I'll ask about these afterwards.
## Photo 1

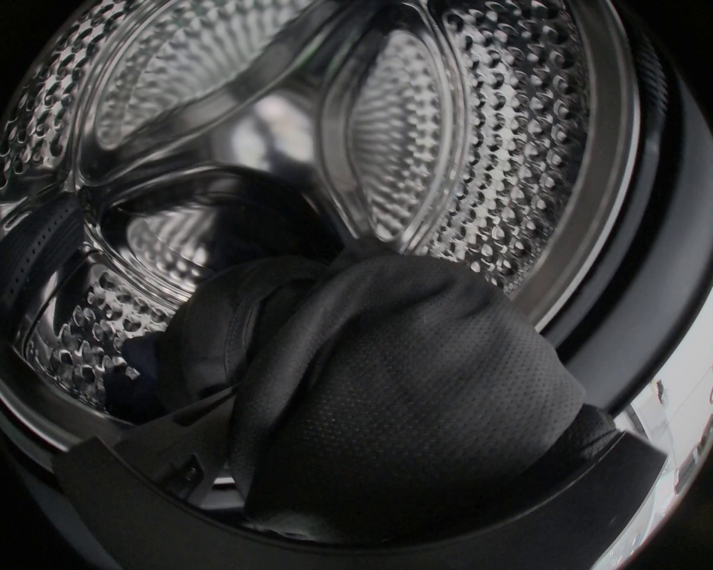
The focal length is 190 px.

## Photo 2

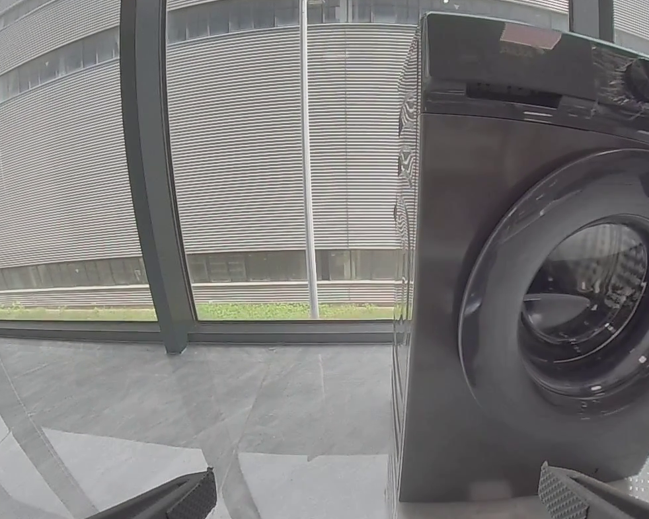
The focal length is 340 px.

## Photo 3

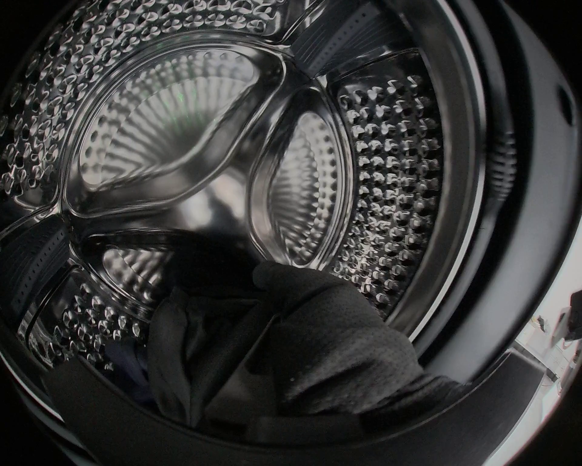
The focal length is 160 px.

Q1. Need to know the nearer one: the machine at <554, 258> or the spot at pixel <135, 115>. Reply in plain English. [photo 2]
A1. It's the machine at <554, 258>.

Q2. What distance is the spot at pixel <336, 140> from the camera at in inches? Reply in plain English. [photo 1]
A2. It's roughly 6.2 in from the lens.

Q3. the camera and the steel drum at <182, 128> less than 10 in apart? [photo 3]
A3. Yes

